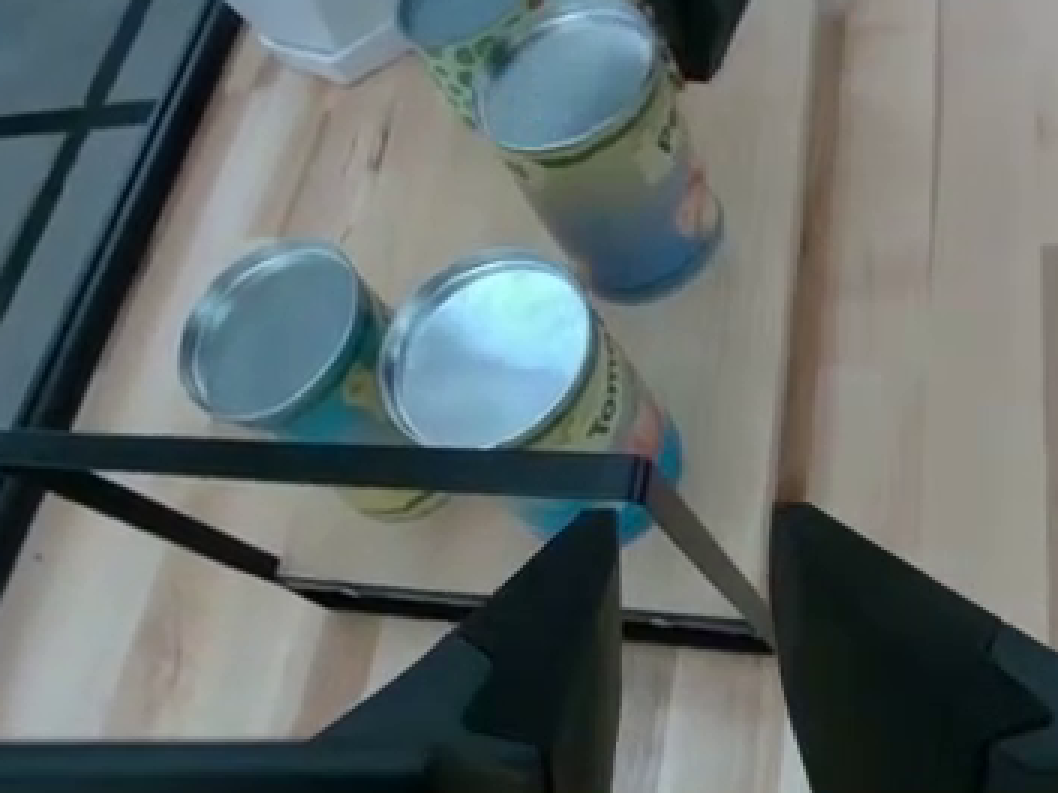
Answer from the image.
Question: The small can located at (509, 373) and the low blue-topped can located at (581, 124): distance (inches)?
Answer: 3.7 in

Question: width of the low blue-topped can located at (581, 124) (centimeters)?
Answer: 6.1 cm

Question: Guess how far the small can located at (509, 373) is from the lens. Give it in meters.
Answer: 0.284 m

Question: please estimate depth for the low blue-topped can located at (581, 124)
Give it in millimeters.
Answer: 322 mm

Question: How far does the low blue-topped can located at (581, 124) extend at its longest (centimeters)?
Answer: 11.5 cm

